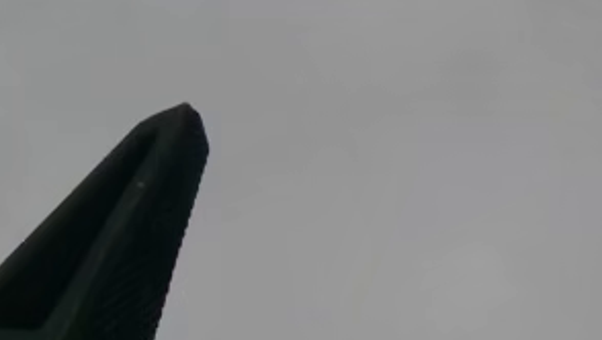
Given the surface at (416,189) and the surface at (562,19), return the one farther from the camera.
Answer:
the surface at (562,19)
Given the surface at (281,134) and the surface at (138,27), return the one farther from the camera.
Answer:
the surface at (138,27)
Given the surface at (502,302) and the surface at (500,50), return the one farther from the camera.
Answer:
the surface at (500,50)
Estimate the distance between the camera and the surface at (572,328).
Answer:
251 millimetres
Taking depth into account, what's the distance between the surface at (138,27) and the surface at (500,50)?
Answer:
215 millimetres
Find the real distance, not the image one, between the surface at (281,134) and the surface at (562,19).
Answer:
211 millimetres
